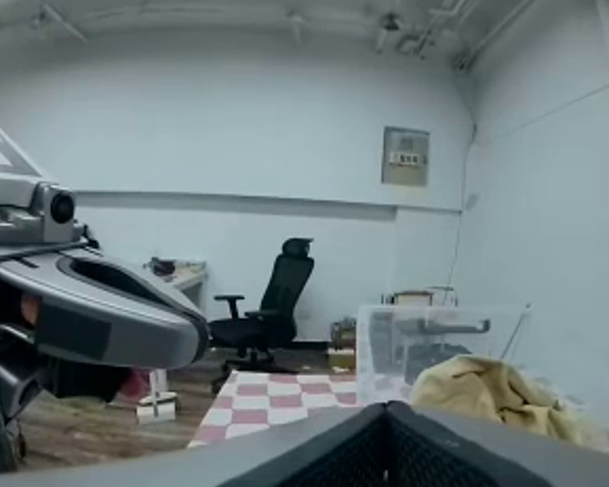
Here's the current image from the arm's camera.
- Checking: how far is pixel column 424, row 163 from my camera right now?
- 2.85m
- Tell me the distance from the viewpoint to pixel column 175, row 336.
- 0.15m
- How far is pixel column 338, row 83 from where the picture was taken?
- 2.84m
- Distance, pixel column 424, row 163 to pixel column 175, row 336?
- 3.06m
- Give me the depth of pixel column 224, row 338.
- 2.24m
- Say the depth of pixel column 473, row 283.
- 2.63m
